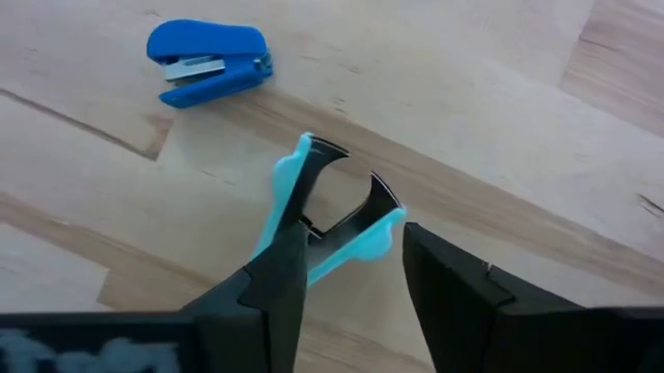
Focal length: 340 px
How much distance lies between the spot at x=367, y=45 and the staple remover seen at x=353, y=247, point to point?
Answer:
7.4 cm.
Using depth, how far is the spot at x=607, y=191 from the spot at x=421, y=249?
Answer:
8.7 cm.
which one closer to camera, the spot at x=323, y=214 or the staple remover seen at x=353, y=247?
Answer:
The staple remover seen at x=353, y=247.
Tell me how far it is between the spot at x=323, y=214 and the spot at x=332, y=323.
Answer:
4.0 cm.
